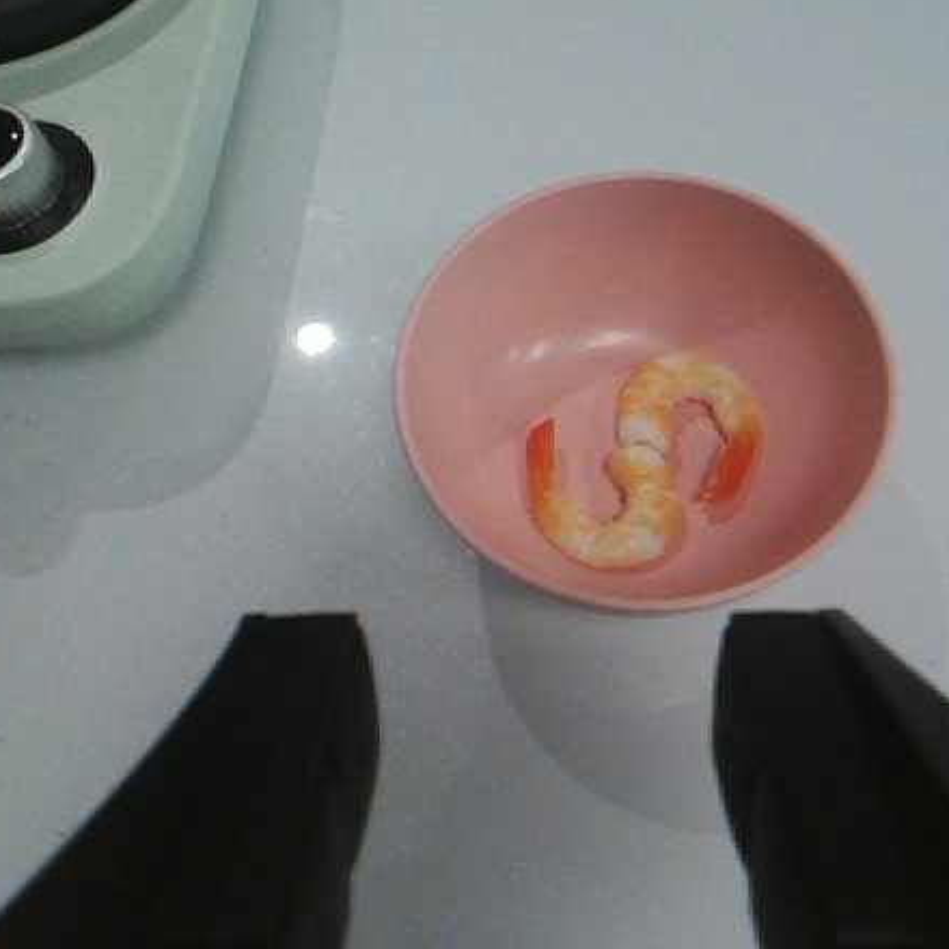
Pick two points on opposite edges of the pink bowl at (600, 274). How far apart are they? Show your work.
Physical size ≈ 12.9 cm
Edges: (397, 392), (891, 392)
Size in pixels = 891 - 397 = 494 px
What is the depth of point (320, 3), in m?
0.45
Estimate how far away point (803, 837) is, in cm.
8.2
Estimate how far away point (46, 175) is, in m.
0.32
